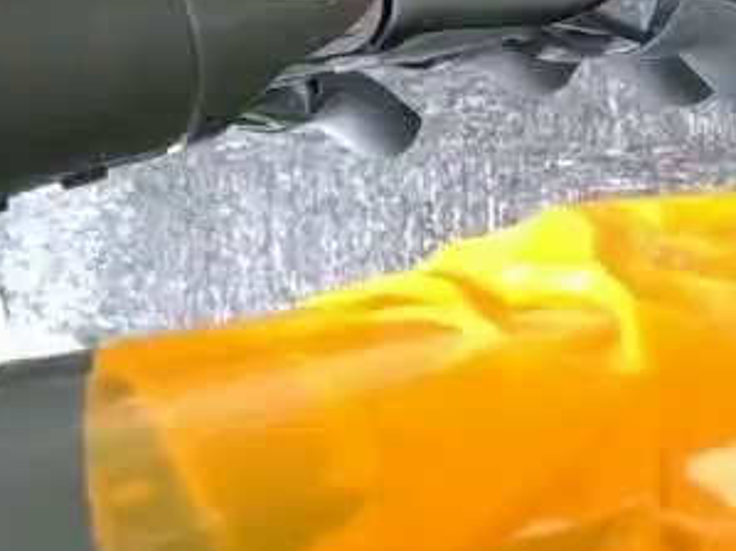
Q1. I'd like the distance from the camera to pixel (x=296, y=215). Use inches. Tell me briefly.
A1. Close to 33 inches.

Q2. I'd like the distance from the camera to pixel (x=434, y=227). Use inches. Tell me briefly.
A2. Close to 29 inches.

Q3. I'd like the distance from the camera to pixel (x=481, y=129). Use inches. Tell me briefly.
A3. Close to 28 inches.

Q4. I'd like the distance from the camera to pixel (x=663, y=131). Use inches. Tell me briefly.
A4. Close to 24 inches.

